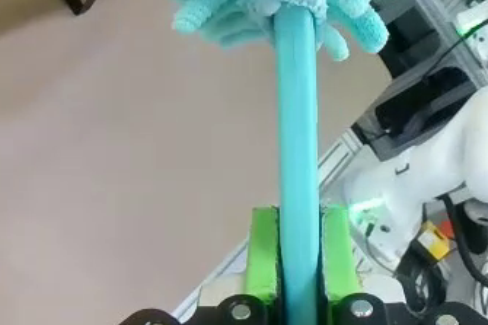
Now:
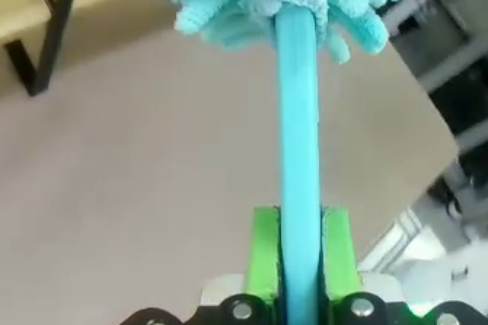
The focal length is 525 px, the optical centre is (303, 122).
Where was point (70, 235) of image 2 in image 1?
[116, 122]
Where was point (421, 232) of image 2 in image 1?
[362, 149]
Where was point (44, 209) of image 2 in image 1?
[94, 102]
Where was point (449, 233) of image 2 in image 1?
hidden
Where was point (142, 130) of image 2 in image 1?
[161, 46]
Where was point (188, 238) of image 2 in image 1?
[203, 128]
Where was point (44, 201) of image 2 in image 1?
[93, 96]
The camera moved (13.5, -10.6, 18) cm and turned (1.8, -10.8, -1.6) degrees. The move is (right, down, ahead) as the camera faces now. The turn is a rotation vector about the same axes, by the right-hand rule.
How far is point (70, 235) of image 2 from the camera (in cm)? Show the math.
Same point in image 1: (116, 122)
Lens distortion: too large to triangulate
Depth by eye ≈ 52.7 cm
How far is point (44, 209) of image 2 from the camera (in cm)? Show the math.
Same point in image 1: (94, 102)
Lens distortion: too large to triangulate
Depth by eye ≈ 52.2 cm
